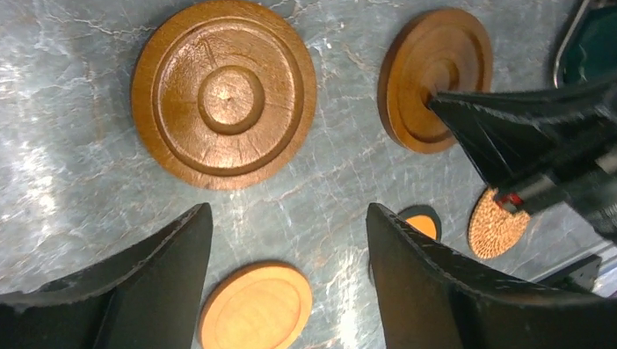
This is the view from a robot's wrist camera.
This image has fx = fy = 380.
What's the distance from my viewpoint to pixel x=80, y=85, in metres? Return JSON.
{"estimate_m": 0.185}
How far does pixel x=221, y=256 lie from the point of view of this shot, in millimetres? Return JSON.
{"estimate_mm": 259}
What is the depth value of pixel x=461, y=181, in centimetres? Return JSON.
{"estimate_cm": 35.9}
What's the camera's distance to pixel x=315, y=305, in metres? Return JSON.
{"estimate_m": 0.320}
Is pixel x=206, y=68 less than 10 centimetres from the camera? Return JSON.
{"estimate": false}
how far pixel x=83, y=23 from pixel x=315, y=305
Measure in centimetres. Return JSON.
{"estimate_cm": 25.9}
